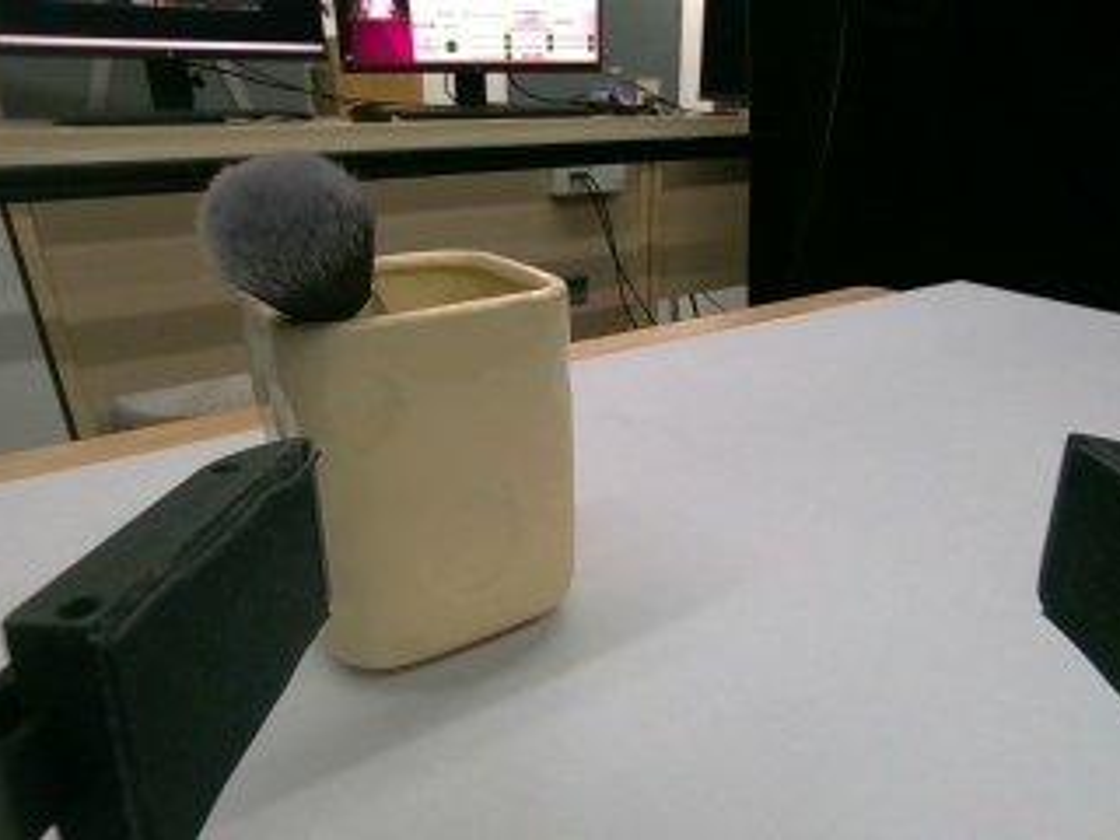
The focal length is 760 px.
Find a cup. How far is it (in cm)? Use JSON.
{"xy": [428, 456], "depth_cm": 20.5}
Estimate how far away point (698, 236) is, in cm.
184.8
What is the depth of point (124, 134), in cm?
115.1
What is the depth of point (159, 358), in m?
1.300
